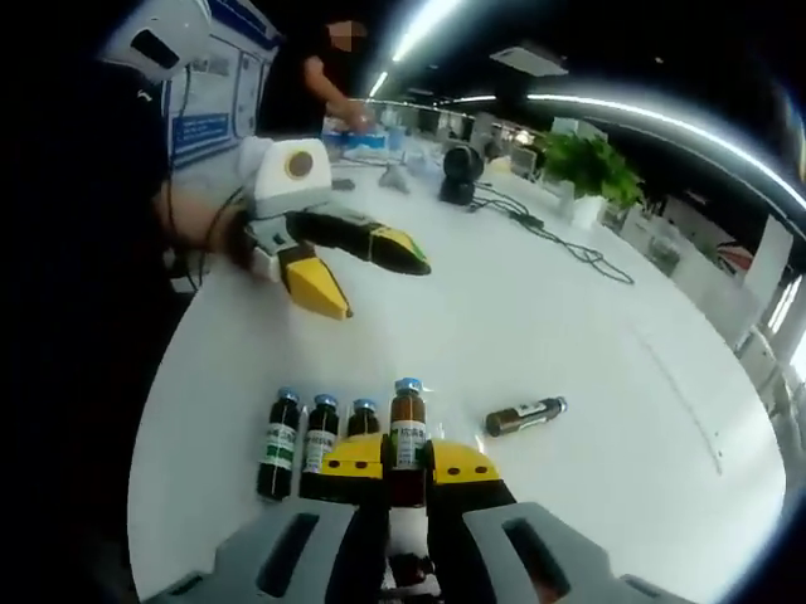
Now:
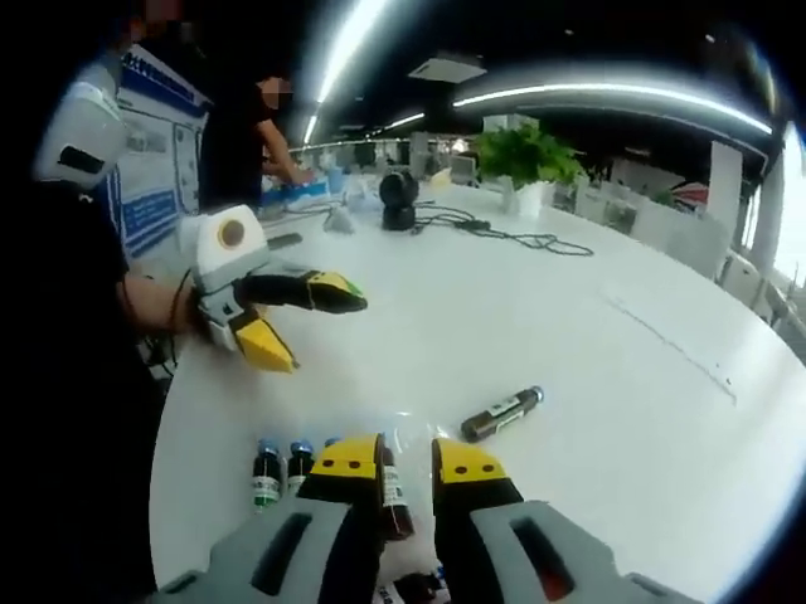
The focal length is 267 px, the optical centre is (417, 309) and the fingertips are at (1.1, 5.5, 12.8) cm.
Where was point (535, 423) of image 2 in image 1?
[553, 432]
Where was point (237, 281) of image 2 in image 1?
[291, 213]
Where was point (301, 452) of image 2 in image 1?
[326, 405]
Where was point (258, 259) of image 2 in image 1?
[318, 197]
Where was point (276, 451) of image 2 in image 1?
[297, 398]
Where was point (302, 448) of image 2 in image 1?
[328, 401]
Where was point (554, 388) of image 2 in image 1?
[575, 404]
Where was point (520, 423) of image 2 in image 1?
[541, 429]
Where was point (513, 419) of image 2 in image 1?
[535, 423]
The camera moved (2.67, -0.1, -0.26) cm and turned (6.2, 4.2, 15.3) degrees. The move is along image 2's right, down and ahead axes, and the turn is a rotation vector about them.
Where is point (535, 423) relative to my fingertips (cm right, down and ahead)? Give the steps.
Same point in image 1: (553, 432)
Lens distortion: too large to triangulate
Estimated depth ≈ 17.2 cm
Right of the camera ≈ 8.7 cm
Down from the camera ≈ 8.5 cm
From the fingertips = (right, down, depth) − fingertips = (8.7, 8.5, 17.2) − (1.1, 5.5, 12.8) = (7.6, 3.0, 4.4) cm
Between the fingers? no
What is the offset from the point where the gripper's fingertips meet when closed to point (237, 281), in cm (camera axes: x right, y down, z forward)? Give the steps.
Same point in image 1: (291, 213)
Lens distortion: too large to triangulate
Estimated depth ≈ 18.7 cm
Right of the camera ≈ -15.2 cm
Down from the camera ≈ -2.4 cm
From the fingertips = (right, down, depth) − fingertips = (-15.2, -2.4, 18.7) − (1.1, 5.5, 12.8) = (-16.3, -7.9, 5.9) cm
Between the fingers? no
